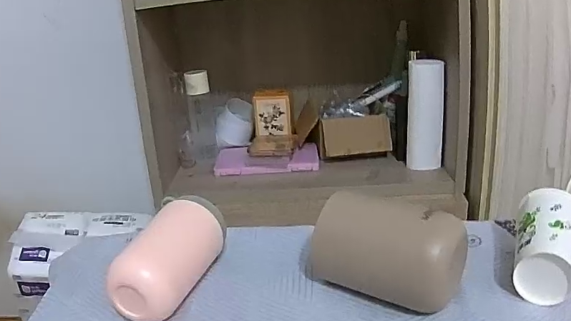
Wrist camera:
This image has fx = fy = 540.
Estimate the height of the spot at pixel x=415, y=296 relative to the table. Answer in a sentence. It's 2 centimeters up.
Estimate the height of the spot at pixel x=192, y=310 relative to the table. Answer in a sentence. Its height is 0 centimeters.
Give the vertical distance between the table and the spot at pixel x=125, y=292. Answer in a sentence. Its height is 4 centimeters.
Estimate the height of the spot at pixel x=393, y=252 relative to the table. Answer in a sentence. Its height is 5 centimeters.
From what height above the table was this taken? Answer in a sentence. The camera is at 24 centimeters.
